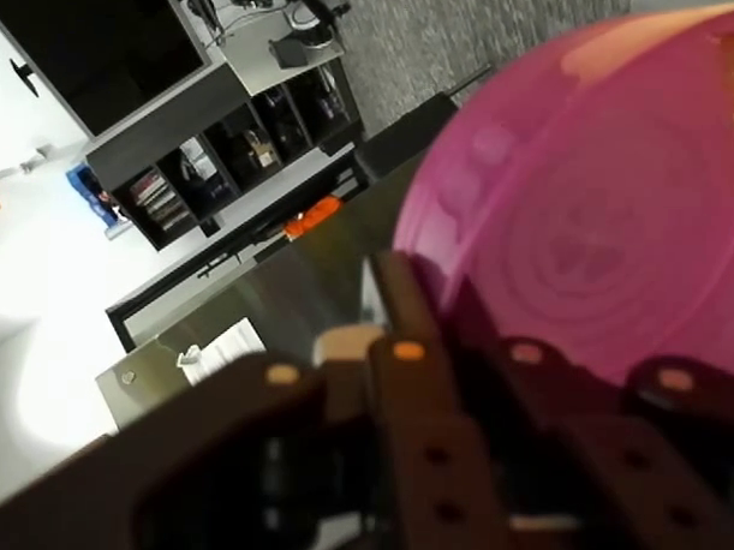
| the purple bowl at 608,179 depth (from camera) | 19.8 cm |
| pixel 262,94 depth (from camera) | 496.4 cm |
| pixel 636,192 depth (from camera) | 20.2 cm |
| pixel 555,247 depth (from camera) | 20.3 cm |
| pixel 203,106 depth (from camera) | 468.2 cm |
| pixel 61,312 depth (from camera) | 629.1 cm |
